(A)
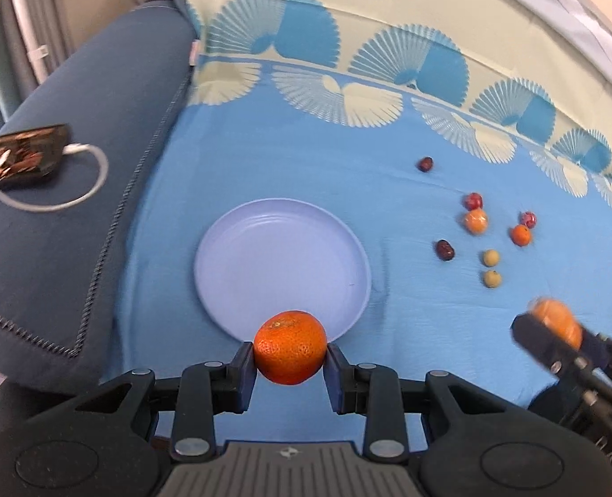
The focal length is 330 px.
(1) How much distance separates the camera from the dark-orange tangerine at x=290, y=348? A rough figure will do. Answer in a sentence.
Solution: In camera coordinates, the dark-orange tangerine at x=290, y=348 has a depth of 13 centimetres.
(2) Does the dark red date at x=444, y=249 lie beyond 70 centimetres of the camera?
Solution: nope
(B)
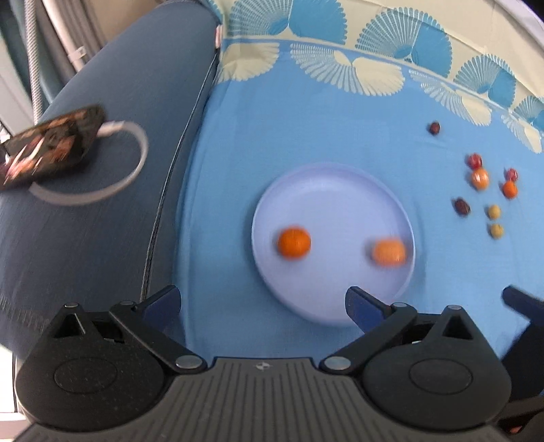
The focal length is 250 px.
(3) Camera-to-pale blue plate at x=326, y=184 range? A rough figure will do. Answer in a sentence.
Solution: Relative to the camera, the pale blue plate at x=326, y=184 sits at a depth of 32 centimetres.
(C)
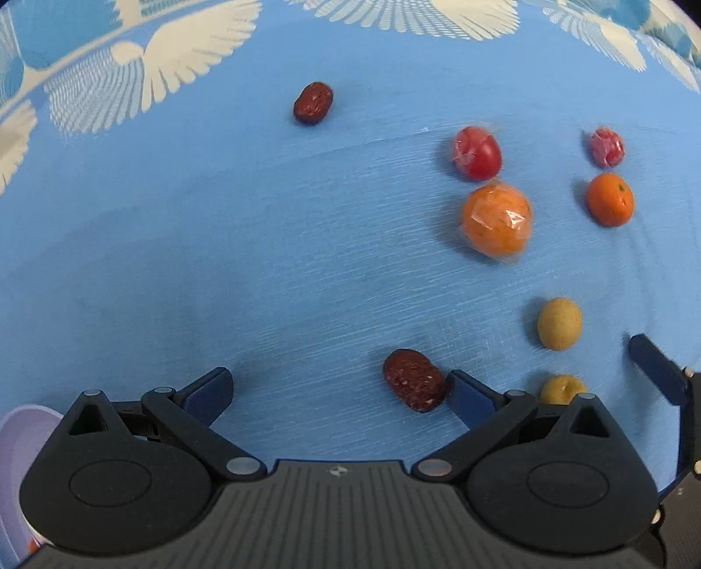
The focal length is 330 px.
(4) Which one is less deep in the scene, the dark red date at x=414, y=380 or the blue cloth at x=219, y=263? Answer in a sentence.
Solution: Of the dark red date at x=414, y=380 and the blue cloth at x=219, y=263, the shallower in depth is the dark red date.
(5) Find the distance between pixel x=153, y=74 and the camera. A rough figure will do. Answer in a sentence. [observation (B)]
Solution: The camera sees pixel x=153, y=74 at a depth of 26 centimetres.
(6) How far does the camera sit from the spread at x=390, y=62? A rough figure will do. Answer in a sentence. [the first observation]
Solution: In camera coordinates, the spread at x=390, y=62 has a depth of 59 centimetres.
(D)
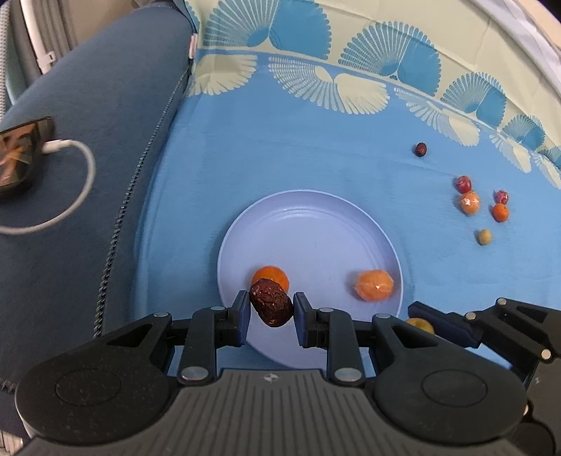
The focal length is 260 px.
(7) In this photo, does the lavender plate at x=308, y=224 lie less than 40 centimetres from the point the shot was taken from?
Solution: yep
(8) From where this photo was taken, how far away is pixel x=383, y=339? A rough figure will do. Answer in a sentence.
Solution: Pixel x=383, y=339 appears at a camera distance of 8 centimetres.
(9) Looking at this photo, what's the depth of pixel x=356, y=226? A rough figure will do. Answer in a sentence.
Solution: The z-distance from the camera to pixel x=356, y=226 is 30 centimetres.
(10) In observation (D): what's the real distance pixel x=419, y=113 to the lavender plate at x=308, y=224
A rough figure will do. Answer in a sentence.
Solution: Pixel x=419, y=113 and the lavender plate at x=308, y=224 are 43 centimetres apart.
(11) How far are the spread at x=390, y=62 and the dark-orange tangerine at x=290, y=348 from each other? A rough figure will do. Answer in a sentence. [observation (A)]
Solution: The estimated distance from the dark-orange tangerine at x=290, y=348 to the spread at x=390, y=62 is 66 centimetres.
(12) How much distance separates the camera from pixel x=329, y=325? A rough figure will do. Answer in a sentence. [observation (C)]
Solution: From where the picture was taken, pixel x=329, y=325 is about 15 centimetres away.
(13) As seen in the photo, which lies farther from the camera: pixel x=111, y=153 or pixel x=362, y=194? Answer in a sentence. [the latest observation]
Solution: Between pixel x=362, y=194 and pixel x=111, y=153, the one that lies farther from the camera is pixel x=362, y=194.
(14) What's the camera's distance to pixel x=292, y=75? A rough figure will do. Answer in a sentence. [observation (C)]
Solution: Judging by eye, pixel x=292, y=75 is 20 centimetres from the camera.
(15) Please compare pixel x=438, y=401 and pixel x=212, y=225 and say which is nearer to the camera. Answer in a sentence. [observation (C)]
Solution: Depth-wise, of pixel x=438, y=401 and pixel x=212, y=225, the nearer is pixel x=438, y=401.
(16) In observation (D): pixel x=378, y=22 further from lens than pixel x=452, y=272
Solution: yep
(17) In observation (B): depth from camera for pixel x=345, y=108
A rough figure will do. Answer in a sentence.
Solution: Looking through the camera, pixel x=345, y=108 is about 40 centimetres away.
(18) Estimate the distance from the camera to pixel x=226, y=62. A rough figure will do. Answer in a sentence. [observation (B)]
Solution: The distance between the lens and pixel x=226, y=62 is 46 centimetres.
